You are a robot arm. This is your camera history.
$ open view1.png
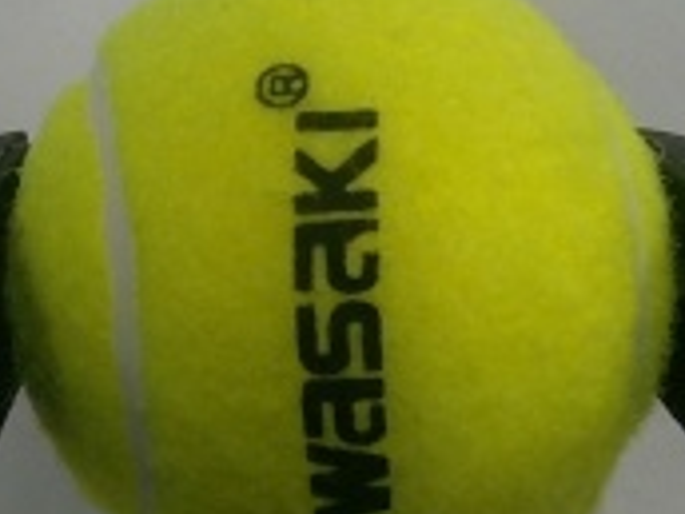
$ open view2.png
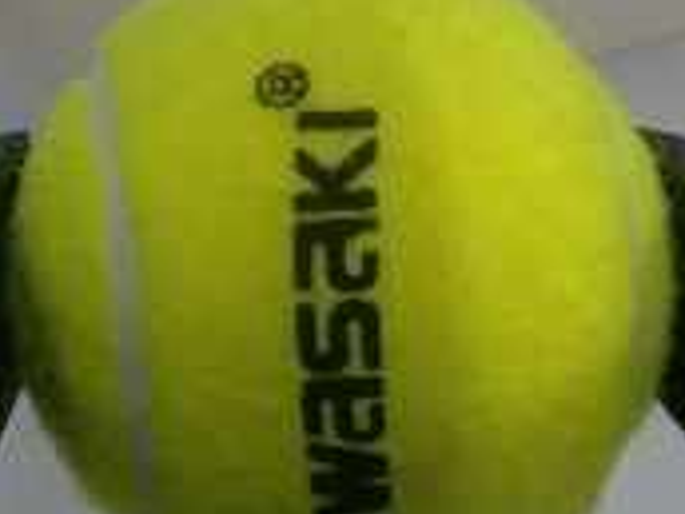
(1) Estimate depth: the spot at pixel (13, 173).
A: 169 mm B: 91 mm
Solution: B
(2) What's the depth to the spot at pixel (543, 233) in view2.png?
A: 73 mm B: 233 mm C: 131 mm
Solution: A
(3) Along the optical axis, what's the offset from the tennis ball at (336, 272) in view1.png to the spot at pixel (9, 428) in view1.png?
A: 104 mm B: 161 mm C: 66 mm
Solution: C
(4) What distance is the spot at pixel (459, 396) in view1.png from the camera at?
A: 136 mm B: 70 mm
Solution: B
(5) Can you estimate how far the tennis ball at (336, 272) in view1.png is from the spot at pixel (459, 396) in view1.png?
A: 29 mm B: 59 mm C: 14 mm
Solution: C
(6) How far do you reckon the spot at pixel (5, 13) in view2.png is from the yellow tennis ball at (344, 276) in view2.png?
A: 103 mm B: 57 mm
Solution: A
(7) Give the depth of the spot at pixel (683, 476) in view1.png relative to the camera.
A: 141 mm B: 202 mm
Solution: A
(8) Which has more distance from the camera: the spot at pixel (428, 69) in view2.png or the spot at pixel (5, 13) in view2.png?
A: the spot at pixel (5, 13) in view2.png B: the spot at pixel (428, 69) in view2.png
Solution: A
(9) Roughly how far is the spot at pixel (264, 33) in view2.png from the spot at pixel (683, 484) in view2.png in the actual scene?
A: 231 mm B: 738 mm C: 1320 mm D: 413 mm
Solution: A
